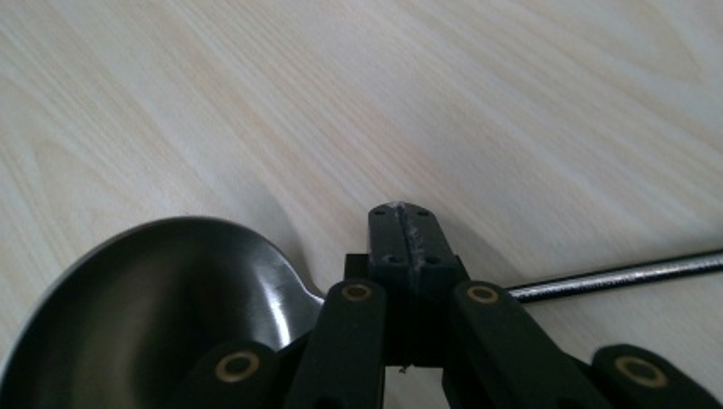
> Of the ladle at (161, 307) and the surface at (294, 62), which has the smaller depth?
the ladle at (161, 307)
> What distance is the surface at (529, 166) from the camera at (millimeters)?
about 113 mm
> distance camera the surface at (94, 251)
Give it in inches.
about 3.6 in
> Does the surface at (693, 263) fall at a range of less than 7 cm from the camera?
no
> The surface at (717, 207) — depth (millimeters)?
about 105 mm
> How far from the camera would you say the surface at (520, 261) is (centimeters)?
about 10.9 cm
